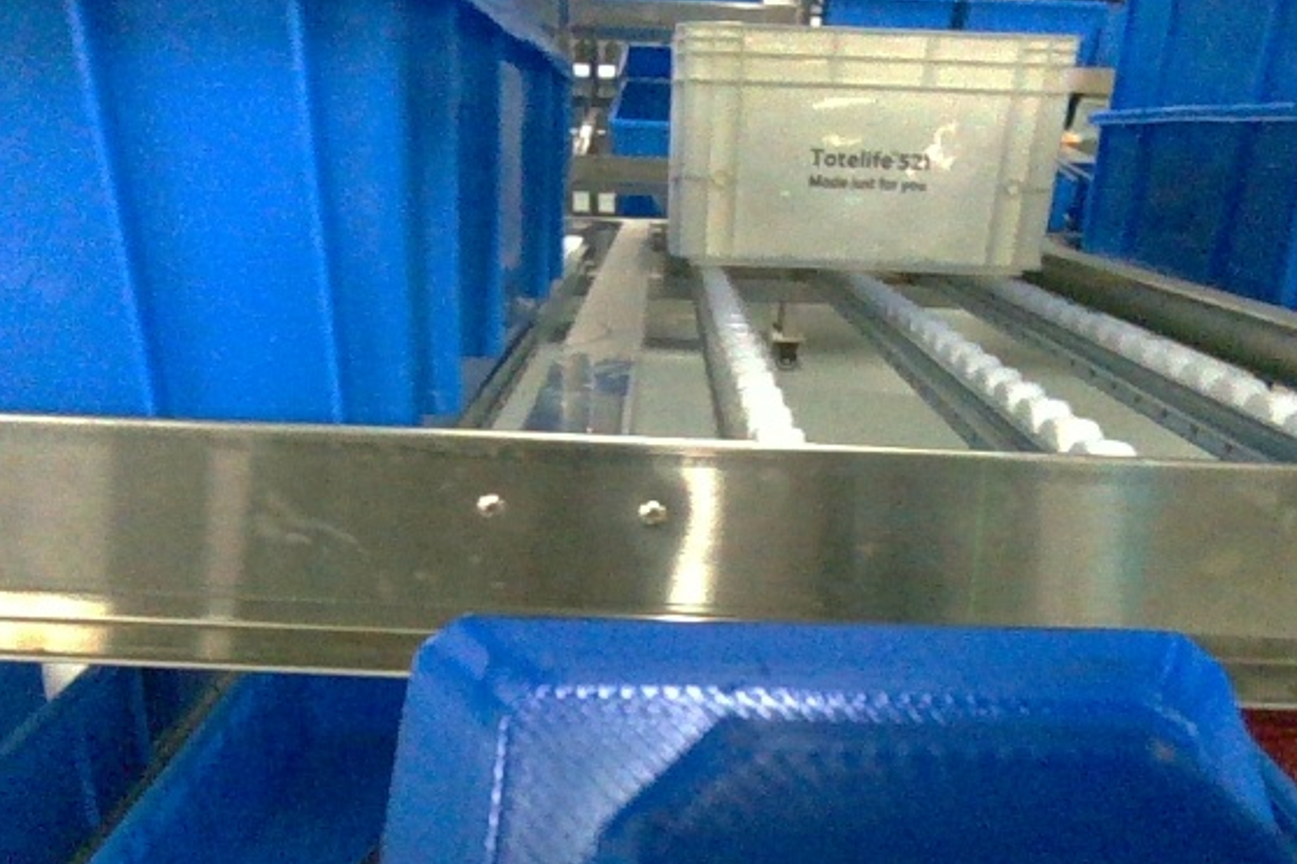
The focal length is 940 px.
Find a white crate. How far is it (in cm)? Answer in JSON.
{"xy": [830, 147], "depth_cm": 91.8}
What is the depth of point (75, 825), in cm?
86.6
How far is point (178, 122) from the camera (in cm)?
29.6
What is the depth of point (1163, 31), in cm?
100.5
